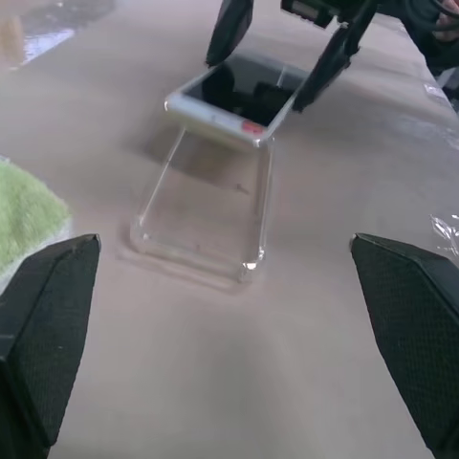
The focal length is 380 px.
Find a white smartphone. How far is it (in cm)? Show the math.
Position in the image: (250, 109)
Endpoints: (192, 80), (288, 111)
Size in the image = √((288 − 192)² + (111 − 80)²) = 101 px
Physical size ≈ 5.6 cm
Depth = focal length × physical size ÷ size in the image = 380 × 5.6 ÷ 101 = 21.1 cm
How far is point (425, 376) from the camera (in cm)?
6.9
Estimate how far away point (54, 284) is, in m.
0.071
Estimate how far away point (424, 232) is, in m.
0.198
